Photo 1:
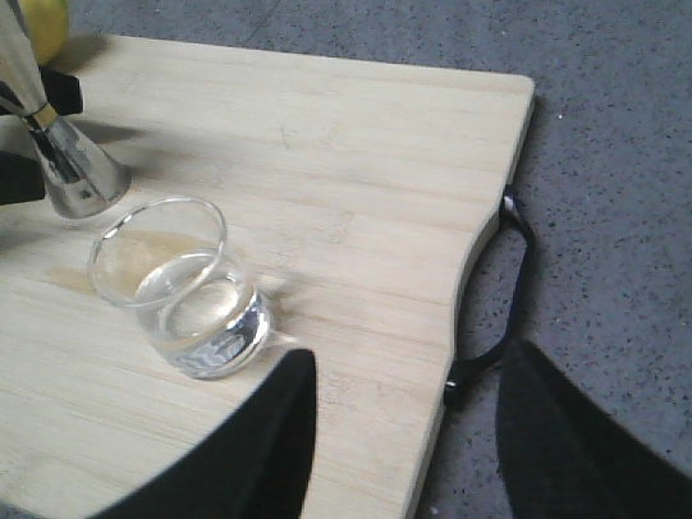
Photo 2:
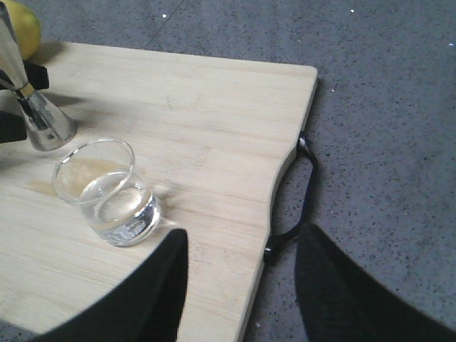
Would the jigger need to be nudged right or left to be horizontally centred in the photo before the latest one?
right

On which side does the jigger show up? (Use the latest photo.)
left

